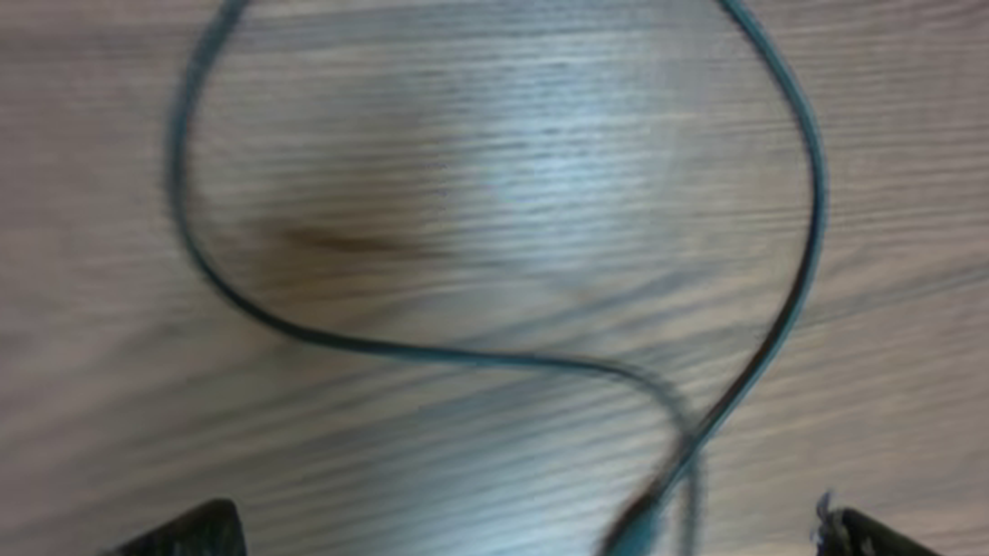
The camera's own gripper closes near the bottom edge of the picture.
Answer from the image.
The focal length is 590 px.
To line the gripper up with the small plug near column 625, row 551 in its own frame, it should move 37 millimetres right and 117 millimetres down.
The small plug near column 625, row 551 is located 161 millimetres from the end effector's fingertips.
